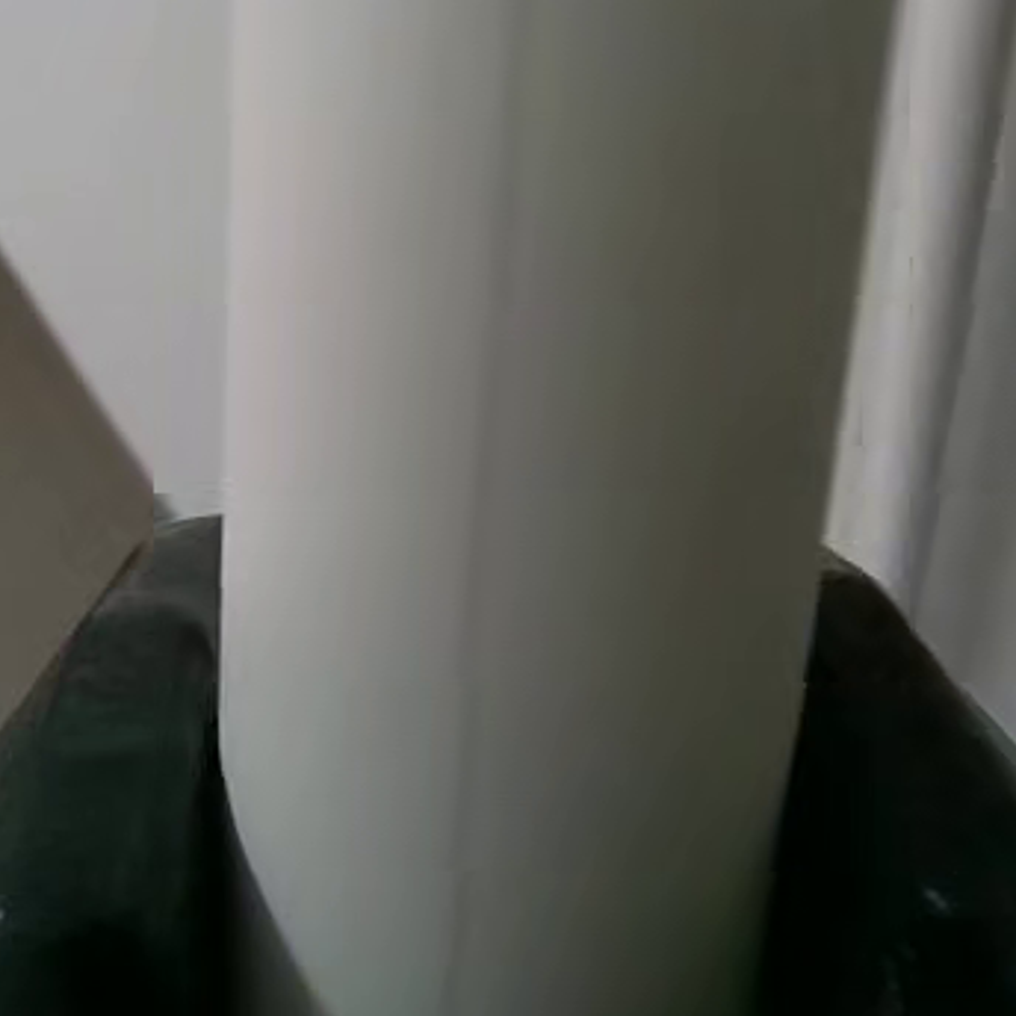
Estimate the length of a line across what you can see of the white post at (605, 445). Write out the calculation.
Actual size ≈ 3.0 cm
Edge pixels: (230, 439), (829, 450)
Apparent size = √((829 − 230)² + (450 − 439)²) = 599 px
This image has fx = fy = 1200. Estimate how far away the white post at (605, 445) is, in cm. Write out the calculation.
Distance from the camera = focal length × actual size / apparent size = 1200 × 3.0 / 599 = 6.0 cm
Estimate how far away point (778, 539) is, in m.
0.058
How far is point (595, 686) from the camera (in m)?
0.055
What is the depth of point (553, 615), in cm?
5.5
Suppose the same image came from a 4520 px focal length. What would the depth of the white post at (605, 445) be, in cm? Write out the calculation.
Distance from the camera = focal length × actual size / apparent size = 4520 × 3.0 / 599 = 22.6 cm
